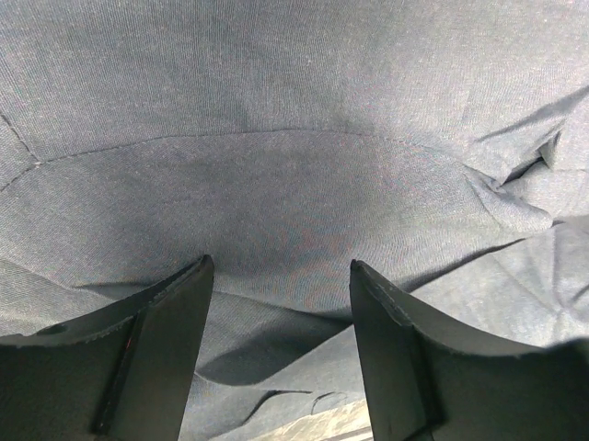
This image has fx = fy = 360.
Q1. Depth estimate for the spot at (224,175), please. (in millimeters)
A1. I'd estimate 129mm.

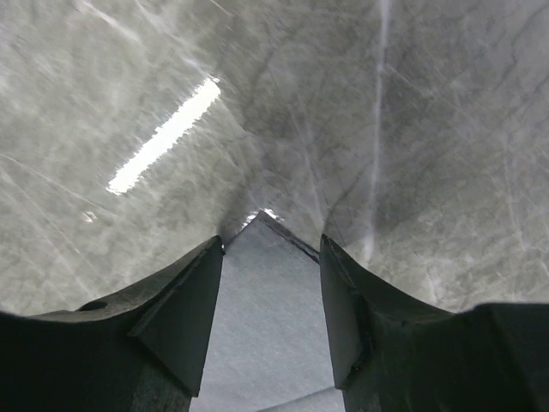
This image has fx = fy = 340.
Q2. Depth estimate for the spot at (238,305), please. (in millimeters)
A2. I'd estimate 173mm.

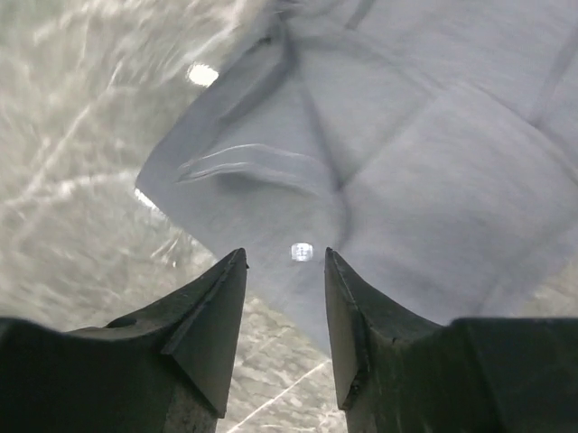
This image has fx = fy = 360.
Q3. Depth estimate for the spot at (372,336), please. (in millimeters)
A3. I'd estimate 64mm.

